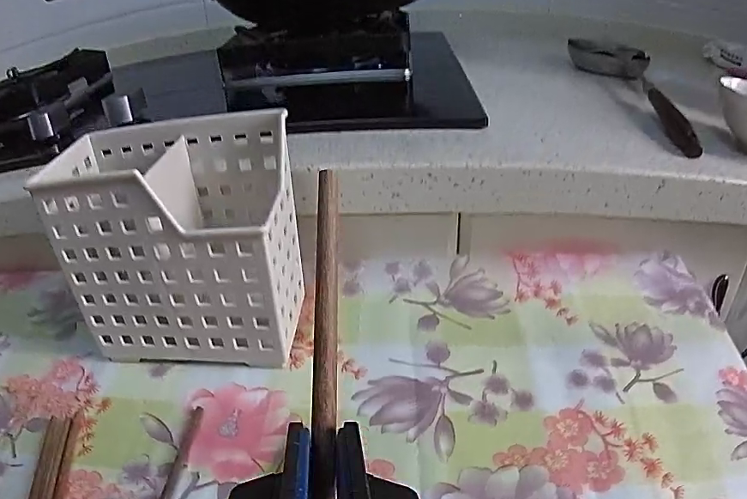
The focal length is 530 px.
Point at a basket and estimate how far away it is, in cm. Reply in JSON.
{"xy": [168, 226], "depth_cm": 28.3}
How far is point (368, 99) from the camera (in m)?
0.471
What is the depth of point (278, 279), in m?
0.314
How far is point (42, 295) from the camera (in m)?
0.450
